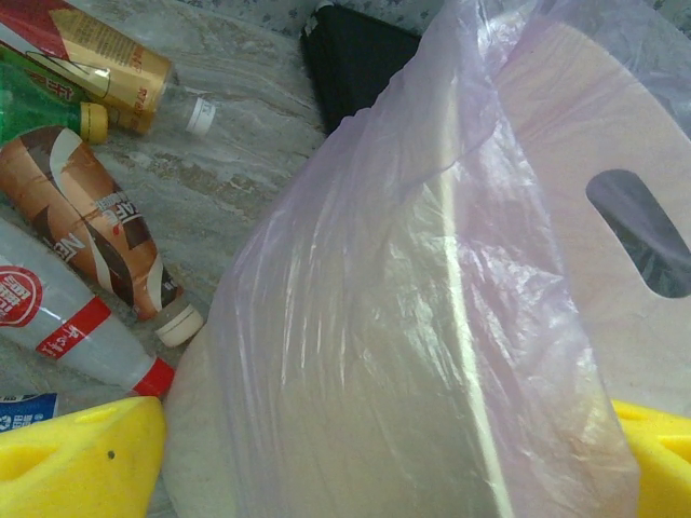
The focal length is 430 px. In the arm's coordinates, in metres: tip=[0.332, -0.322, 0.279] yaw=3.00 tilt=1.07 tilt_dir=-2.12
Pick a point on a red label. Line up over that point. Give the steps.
Red label: pixel (19, 285)
Going straight down, the gripper lands at: (130, 458)
Offset right in the picture ≈ -0.087 m
Offset up in the picture ≈ 0.085 m
Picture right, in the arm's axes = (cos(yaw), sin(yaw)) = (cos(3.00), sin(3.00)) = (-0.990, 0.141)
Picture up, in the arm's axes = (-sin(yaw), cos(yaw)) = (-0.141, -0.990)
Move = offset right × picture right + offset up × picture up = -0.087 × (-0.990, 0.141) + 0.085 × (-0.141, -0.990) = (0.074, -0.096) m
New position = tip + move = (0.332, -0.322) + (0.074, -0.096) = (0.406, -0.418) m
Length of the move = √(0.074² + (-0.096)²) = 0.121 m
Lined up to begin with (within 0.02 m)? 0.121 ≥ 0.02, so no
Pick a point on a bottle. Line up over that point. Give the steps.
Bottle: pixel (54, 317)
Going straight down, the gripper lands at: (130, 458)
Offset right in the picture ≈ -0.067 m
Offset up in the picture ≈ 0.071 m
Picture right, in the arm's axes = (cos(yaw), sin(yaw)) = (cos(3.00), sin(3.00)) = (-0.990, 0.141)
Picture up, in the arm's axes = (-sin(yaw), cos(yaw)) = (-0.141, -0.990)
Move = offset right × picture right + offset up × picture up = -0.067 × (-0.990, 0.141) + 0.071 × (-0.141, -0.990) = (0.056, -0.080) m
New position = tip + move = (0.332, -0.322) + (0.056, -0.080) = (0.388, -0.402) m
Length of the move = √(0.056² + (-0.080)²) = 0.098 m
Lined up to begin with (within 0.02 m)? 0.098 ≥ 0.02, so no
